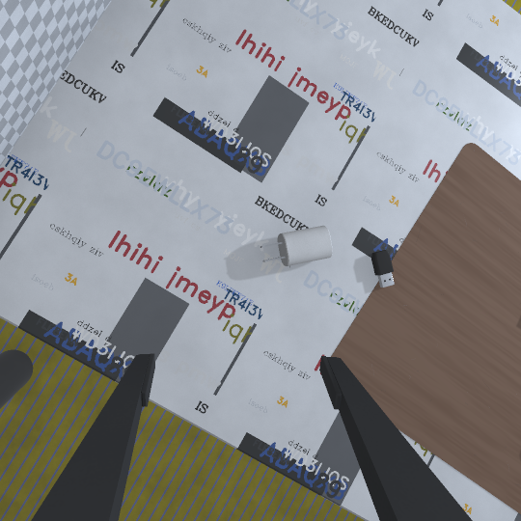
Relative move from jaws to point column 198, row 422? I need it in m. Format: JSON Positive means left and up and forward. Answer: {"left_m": 0.02, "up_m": -0.18, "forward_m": 0.17}
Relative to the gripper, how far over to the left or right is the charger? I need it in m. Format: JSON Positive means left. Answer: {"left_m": -0.07}
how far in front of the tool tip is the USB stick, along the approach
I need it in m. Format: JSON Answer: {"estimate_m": 0.24}
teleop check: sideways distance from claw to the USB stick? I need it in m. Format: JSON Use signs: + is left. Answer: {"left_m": -0.15}
